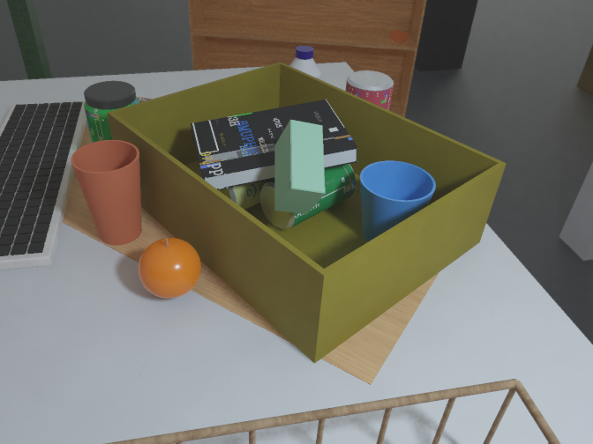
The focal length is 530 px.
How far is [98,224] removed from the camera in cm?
63.6

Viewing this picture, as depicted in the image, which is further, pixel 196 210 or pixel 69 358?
pixel 196 210

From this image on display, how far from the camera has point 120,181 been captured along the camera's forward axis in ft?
1.95

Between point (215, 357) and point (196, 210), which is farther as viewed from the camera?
point (196, 210)

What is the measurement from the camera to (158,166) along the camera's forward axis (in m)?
0.63

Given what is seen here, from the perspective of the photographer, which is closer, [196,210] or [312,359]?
[312,359]

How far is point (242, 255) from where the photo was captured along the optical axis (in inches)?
21.82

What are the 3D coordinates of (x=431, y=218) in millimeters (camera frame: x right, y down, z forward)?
(140, -4, 552)

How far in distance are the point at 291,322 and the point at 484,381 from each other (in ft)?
0.65

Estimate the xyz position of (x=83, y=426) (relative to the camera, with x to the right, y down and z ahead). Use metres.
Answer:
(-0.188, 0.181, 0.461)

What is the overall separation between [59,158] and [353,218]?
0.45 metres

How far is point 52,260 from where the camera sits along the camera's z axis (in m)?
0.62

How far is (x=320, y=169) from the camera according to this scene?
0.58 meters

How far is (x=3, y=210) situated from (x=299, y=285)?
0.43 meters

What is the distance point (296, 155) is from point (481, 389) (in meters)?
0.31

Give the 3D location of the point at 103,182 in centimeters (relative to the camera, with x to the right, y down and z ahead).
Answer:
(-21.6, -4.4, 58.7)

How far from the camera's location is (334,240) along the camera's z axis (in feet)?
2.23

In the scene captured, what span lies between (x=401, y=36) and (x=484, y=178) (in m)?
1.66

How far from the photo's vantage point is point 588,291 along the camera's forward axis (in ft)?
6.13

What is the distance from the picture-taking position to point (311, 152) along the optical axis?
589 mm

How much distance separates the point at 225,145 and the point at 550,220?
1890 mm
